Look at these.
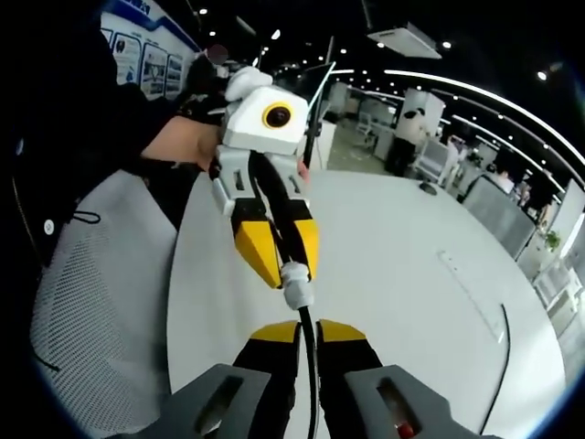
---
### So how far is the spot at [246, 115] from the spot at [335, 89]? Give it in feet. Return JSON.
{"result_ft": 19.2}

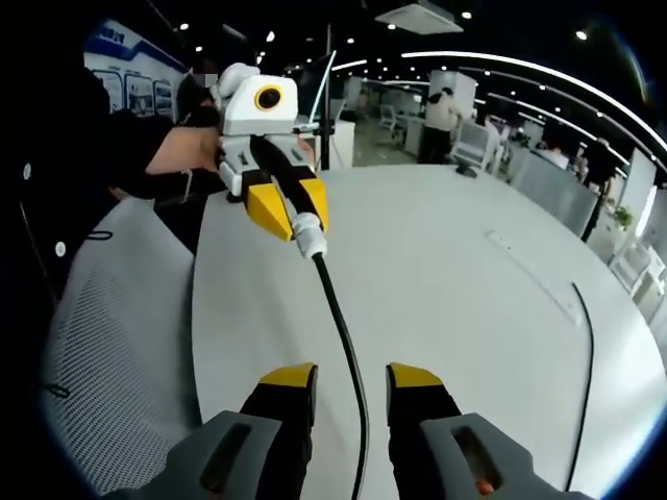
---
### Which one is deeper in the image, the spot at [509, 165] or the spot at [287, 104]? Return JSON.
{"result": "spot at [509, 165]"}

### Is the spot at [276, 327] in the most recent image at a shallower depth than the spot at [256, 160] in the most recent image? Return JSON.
{"result": false}

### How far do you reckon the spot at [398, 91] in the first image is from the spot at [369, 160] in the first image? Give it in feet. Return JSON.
{"result_ft": 10.4}

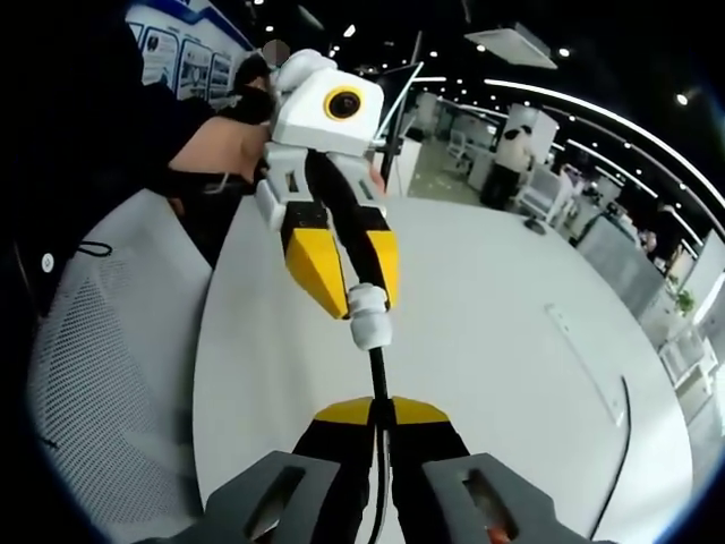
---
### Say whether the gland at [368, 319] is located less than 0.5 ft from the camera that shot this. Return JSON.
{"result": true}

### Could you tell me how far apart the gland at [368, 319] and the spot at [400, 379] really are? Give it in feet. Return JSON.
{"result_ft": 0.5}

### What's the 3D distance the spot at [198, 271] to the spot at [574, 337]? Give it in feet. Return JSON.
{"result_ft": 2.2}

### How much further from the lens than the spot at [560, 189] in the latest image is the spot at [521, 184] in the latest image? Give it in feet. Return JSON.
{"result_ft": 2.5}

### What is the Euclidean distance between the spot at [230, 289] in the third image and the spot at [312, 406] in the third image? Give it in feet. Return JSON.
{"result_ft": 0.6}

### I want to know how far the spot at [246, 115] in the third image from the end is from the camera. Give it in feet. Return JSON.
{"result_ft": 0.5}

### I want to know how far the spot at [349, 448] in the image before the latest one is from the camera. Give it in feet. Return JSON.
{"result_ft": 0.5}

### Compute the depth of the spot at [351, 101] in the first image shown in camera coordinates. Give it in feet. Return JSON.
{"result_ft": 14.9}

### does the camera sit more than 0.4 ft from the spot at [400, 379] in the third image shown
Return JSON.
{"result": true}

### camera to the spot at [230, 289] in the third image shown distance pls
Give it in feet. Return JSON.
{"result_ft": 1.0}

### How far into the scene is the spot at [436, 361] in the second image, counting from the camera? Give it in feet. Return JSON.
{"result_ft": 0.7}

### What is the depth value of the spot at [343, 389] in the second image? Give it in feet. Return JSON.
{"result_ft": 0.6}

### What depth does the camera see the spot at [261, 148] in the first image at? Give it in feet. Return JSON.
{"result_ft": 0.6}

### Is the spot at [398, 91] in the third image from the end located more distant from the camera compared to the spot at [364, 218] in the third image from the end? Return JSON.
{"result": true}

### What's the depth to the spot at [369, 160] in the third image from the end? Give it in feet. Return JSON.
{"result_ft": 11.4}

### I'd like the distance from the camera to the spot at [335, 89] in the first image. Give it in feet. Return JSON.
{"result_ft": 14.6}

